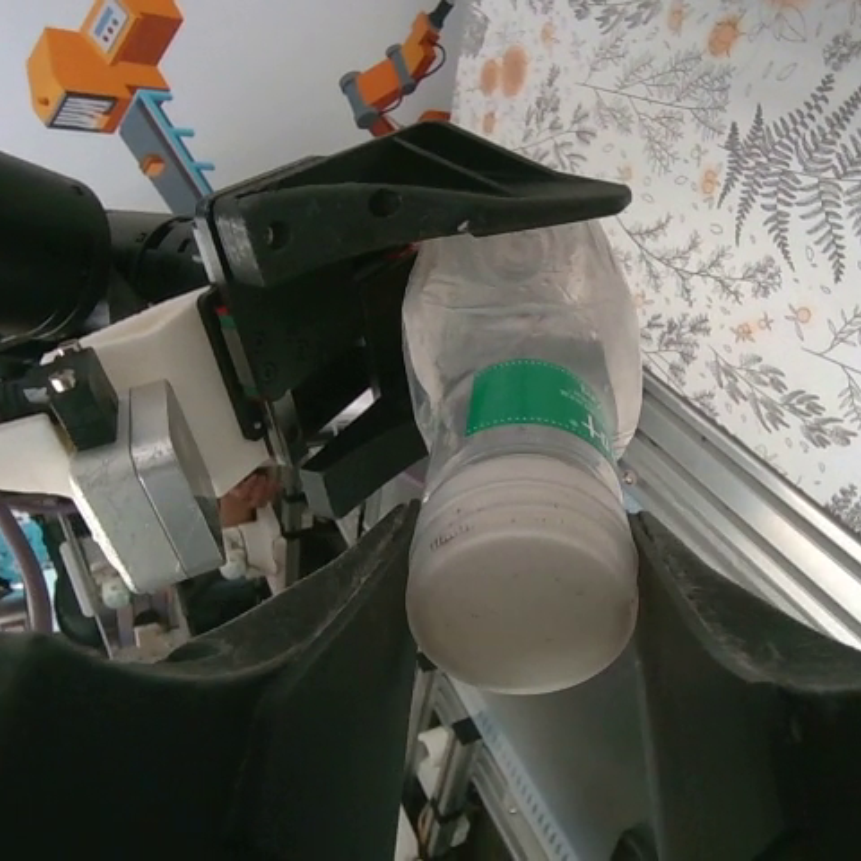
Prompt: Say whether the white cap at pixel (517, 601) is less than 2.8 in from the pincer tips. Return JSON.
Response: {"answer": true}

